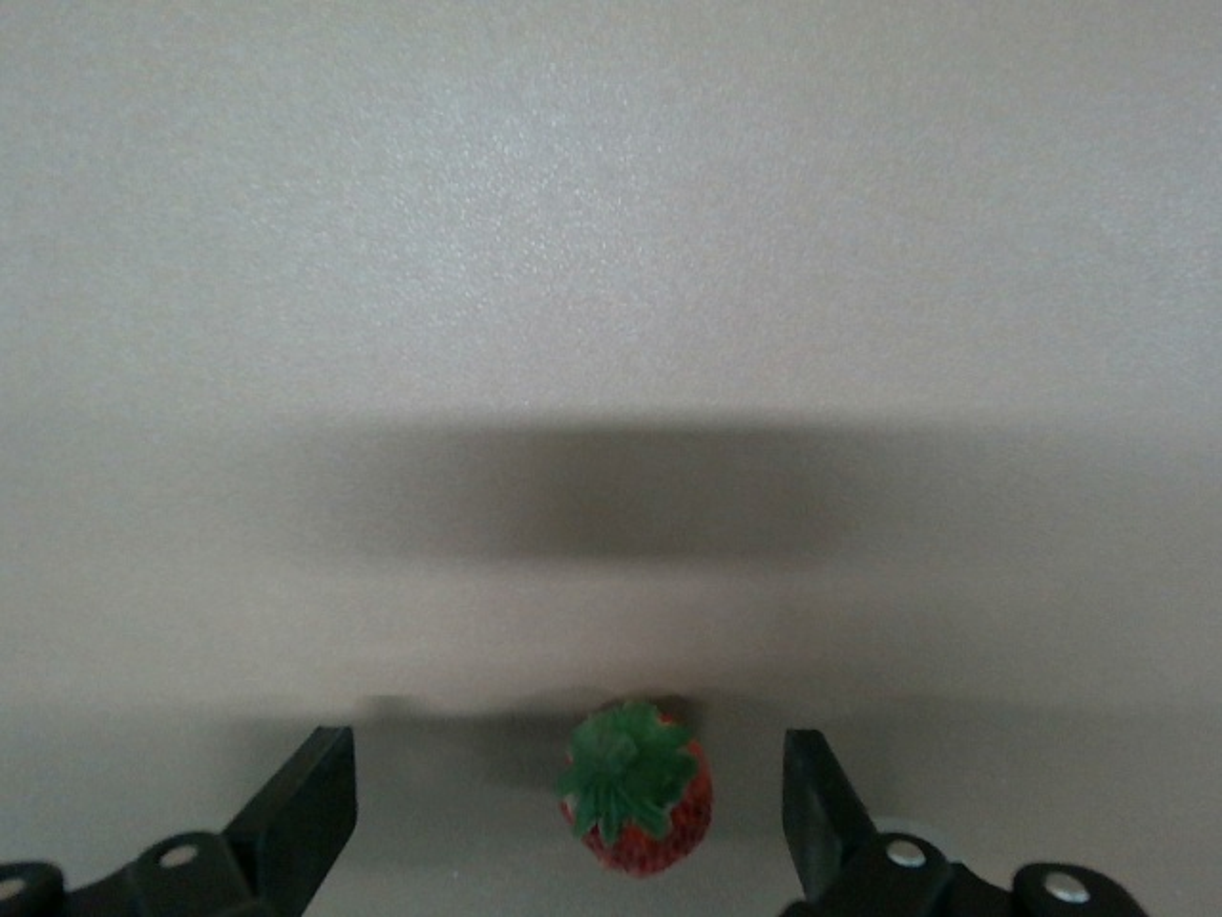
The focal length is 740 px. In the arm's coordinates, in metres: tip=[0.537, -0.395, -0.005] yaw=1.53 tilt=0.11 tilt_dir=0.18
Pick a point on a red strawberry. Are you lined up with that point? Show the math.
Red strawberry: at (634, 788)
Going straight down, the gripper lands at: (570, 746)
Offset right in the picture ≈ 0.013 m
Offset up in the picture ≈ 0.004 m
Picture right, in the arm's axes = (cos(yaw), sin(yaw)) = (cos(1.53), sin(1.53)) = (0.041, 0.999)
Picture up, in the arm's axes = (-sin(yaw), cos(yaw)) = (-0.999, 0.041)
Move = offset right * picture right + offset up * picture up = 0.013 * (0.041, 0.999) + 0.004 * (-0.999, 0.041) = (-0.003, 0.013) m
New position = tip + move = (0.537, -0.395) + (-0.003, 0.013) = (0.534, -0.382) m
Distance to move = sqrt((-0.003)^2 + 0.013^2) = 0.013 m
Lined up (within 0.02 m)? 0.013 < 0.02, so yes
